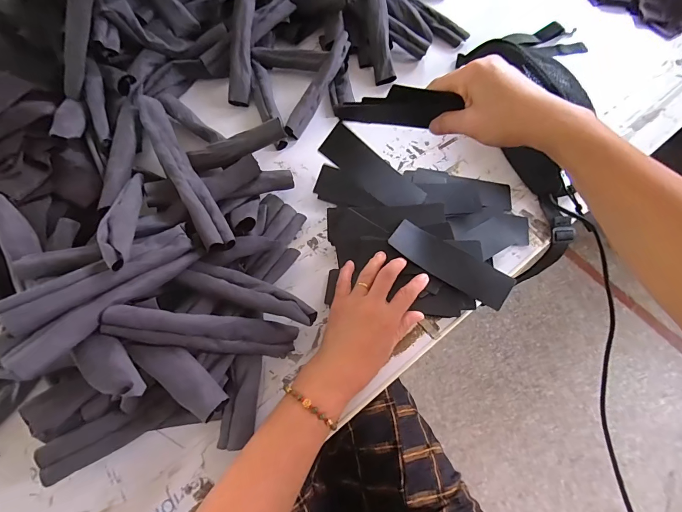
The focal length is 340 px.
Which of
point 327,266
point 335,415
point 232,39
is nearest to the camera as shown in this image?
point 335,415

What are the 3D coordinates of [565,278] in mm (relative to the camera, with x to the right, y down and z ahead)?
(795, 78, 1221)

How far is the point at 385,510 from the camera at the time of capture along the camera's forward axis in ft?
1.52

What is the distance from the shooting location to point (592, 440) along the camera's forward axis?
39.79 inches

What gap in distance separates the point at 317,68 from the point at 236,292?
1.312ft

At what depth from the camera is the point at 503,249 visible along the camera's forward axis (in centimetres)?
44.1

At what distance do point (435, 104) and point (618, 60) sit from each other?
45.0 centimetres

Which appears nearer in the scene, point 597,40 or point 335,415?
point 335,415

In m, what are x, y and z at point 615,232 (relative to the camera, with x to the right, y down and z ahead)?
(0.239, -0.021, 0.300)

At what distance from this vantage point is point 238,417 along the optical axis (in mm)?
350

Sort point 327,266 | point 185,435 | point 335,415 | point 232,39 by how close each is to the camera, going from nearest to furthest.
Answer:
point 335,415
point 185,435
point 327,266
point 232,39

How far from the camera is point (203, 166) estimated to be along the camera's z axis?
47.4cm

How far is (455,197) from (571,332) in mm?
985

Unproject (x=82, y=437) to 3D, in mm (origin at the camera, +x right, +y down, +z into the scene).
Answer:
(-253, 177, 337)

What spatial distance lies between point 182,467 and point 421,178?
439 mm

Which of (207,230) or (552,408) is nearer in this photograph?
(207,230)

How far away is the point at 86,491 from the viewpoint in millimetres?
342

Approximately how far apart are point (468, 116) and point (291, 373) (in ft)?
1.06

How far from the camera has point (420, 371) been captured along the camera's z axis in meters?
1.11

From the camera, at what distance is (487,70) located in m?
0.30

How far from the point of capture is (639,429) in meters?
1.04

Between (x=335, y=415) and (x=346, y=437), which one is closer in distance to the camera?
(x=335, y=415)

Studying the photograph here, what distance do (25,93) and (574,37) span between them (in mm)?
907
